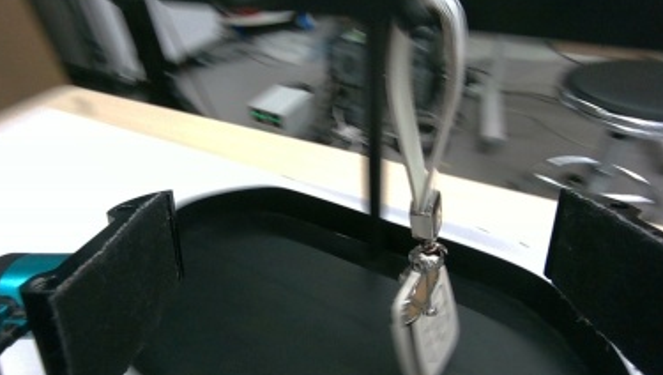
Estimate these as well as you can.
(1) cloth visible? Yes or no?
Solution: No
